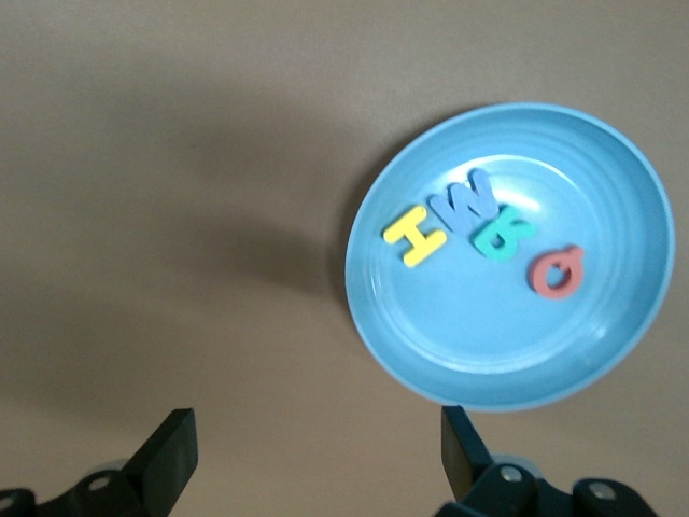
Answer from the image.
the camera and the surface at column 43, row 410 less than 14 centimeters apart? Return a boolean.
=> False
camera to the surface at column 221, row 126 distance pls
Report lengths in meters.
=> Around 0.255 meters
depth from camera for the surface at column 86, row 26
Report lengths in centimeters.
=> Around 24.0 centimeters
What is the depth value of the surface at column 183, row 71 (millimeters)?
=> Around 247 millimeters
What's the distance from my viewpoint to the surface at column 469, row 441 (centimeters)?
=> Around 12.2 centimeters
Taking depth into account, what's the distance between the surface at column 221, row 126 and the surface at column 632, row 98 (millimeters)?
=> Around 248 millimeters
